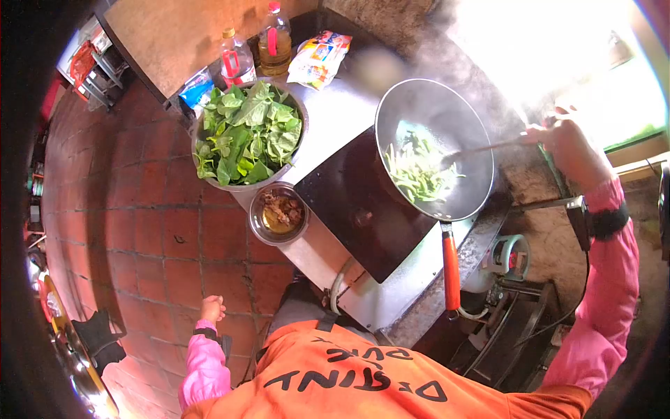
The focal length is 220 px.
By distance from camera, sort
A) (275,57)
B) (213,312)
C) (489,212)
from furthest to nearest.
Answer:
(489,212) > (275,57) > (213,312)

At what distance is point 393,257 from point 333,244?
6.83 inches

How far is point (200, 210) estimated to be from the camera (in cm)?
115.9

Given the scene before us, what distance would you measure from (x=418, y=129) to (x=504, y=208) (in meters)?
0.48

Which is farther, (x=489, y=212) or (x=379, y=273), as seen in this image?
(x=489, y=212)

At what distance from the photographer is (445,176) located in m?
0.51

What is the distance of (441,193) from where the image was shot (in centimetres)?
49.7

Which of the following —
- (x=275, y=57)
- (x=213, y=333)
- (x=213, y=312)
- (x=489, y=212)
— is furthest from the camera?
(x=489, y=212)

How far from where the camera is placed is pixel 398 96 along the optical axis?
0.55 m

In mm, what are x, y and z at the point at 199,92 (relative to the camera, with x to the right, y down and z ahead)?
(-500, -392, 493)

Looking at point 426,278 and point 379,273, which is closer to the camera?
point 379,273

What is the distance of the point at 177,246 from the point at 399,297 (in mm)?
1475

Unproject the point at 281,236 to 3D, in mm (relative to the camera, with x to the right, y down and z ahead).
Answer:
(-187, 67, 557)

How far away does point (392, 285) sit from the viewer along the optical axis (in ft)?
2.14

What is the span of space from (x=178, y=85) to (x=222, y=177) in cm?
36.5

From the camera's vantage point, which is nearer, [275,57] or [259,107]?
[259,107]

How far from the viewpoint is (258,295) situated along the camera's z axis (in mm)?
1171

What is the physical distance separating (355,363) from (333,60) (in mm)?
697

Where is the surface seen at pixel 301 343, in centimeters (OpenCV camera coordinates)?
(-7.3, 19.3, 26.7)

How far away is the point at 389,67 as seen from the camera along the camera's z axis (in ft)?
1.91

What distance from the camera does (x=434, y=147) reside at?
0.51 meters

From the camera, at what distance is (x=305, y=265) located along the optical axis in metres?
0.59

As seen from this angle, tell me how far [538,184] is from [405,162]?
521mm
